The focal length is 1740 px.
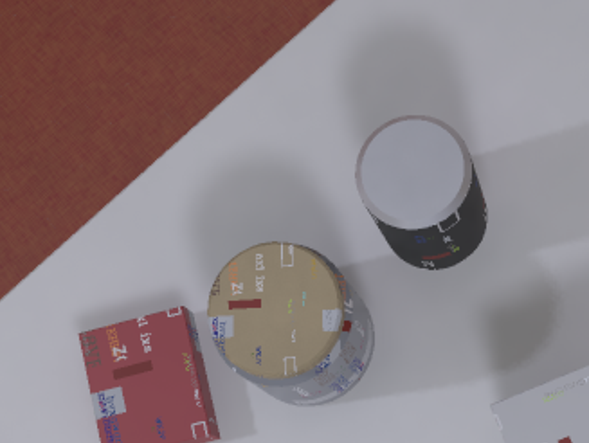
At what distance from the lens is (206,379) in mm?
1086

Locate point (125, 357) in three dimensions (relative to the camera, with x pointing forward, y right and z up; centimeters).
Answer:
(107.6, -10.5, -8.4)

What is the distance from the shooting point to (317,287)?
0.97 metres

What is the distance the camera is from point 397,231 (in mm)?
981

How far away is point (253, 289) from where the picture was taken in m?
0.98

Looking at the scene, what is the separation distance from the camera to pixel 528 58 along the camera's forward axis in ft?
3.61

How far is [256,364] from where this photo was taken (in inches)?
38.13

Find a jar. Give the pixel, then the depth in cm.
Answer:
(290, 323), 97.0 cm

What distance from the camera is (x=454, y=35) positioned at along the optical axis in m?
1.11

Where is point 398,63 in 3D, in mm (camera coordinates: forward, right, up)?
(1116, 67, 100)

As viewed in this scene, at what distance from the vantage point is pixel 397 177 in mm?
972
